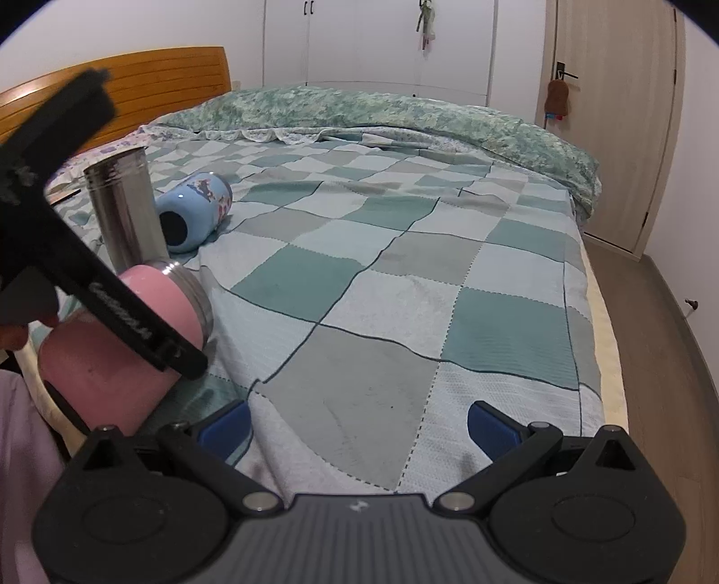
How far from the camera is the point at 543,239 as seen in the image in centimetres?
36.4

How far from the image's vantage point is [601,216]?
151.6cm

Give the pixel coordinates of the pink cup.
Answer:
(112,337)

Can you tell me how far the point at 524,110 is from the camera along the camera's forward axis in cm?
141.5

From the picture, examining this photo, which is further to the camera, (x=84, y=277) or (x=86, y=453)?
(x=84, y=277)

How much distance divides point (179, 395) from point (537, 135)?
100.5 centimetres

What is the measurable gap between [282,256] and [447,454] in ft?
0.828

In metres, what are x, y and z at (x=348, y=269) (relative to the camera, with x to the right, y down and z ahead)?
(-0.011, -0.052, 0.313)

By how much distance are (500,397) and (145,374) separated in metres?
0.197

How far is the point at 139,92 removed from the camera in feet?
3.781

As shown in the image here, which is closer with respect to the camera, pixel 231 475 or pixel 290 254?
pixel 231 475

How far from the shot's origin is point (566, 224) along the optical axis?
1.368 ft

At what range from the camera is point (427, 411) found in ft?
0.591

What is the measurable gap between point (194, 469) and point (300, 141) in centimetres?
98.0

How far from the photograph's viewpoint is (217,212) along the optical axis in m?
0.360

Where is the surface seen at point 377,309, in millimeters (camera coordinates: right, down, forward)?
(14, -12, 261)

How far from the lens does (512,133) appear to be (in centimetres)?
72.8
